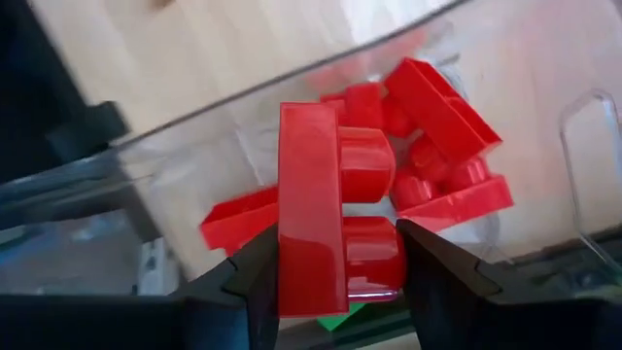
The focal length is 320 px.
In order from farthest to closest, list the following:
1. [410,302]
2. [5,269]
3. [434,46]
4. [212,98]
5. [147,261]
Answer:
[5,269] > [147,261] > [212,98] > [434,46] > [410,302]

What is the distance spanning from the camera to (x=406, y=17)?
0.629 feet

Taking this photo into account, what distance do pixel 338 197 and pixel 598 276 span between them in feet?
0.724

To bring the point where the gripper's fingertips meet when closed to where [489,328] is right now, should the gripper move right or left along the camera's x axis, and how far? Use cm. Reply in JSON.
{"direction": "right", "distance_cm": 2.2}

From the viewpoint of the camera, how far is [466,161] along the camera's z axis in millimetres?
167

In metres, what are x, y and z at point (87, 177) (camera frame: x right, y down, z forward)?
(-0.173, 0.001, 0.237)

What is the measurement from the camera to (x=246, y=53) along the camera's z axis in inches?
8.12

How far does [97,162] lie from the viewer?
234 millimetres

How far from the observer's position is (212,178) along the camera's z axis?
230 mm

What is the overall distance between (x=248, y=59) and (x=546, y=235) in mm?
239

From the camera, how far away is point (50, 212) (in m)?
0.249

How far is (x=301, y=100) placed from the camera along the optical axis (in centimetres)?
21.0

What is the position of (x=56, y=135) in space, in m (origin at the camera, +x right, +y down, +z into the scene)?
(-0.190, -0.030, 0.229)

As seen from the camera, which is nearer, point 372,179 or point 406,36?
point 372,179

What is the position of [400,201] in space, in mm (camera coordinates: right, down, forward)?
(51, 15, 184)

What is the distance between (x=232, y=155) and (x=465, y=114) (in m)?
0.151

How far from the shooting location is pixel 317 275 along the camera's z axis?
0.084m

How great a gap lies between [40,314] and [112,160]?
0.233 metres

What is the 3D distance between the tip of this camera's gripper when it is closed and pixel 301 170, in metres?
0.030

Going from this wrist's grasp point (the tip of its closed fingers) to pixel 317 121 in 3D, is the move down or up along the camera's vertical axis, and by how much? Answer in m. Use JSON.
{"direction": "up", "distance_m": 0.036}

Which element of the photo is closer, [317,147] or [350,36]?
[317,147]

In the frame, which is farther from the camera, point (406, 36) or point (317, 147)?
point (406, 36)

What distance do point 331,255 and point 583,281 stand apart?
21.7 centimetres

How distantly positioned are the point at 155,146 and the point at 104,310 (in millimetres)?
219

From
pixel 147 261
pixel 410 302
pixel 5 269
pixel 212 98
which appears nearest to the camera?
pixel 410 302

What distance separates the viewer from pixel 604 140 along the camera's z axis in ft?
0.652

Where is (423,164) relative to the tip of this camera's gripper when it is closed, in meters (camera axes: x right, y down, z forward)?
(0.051, -0.025, 0.068)
